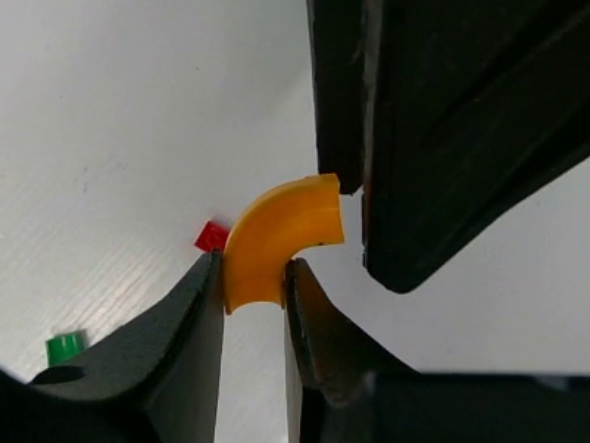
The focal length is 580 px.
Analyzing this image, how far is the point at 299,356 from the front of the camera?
0.088 m

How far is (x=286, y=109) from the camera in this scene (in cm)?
32.9

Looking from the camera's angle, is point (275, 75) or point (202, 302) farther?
point (275, 75)

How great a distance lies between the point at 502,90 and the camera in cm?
11.2

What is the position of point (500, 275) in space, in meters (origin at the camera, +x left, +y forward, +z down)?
(-0.120, 0.339, 0.031)

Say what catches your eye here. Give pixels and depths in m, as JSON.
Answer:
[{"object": "curved orange brick", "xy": [278, 242], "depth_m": 0.142}]

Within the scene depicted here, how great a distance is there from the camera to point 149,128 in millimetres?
320

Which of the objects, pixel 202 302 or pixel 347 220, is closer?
pixel 202 302

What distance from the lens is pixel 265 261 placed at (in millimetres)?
143

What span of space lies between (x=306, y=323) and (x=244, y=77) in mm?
252

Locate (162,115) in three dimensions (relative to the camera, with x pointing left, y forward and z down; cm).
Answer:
(7.5, 32.1, -6.0)

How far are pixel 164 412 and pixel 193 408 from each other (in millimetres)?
24

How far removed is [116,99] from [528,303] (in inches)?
10.41

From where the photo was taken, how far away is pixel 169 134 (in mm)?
321

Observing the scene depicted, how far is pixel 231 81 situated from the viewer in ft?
1.071

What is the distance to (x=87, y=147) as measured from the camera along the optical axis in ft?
1.035

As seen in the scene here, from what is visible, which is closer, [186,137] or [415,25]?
[415,25]
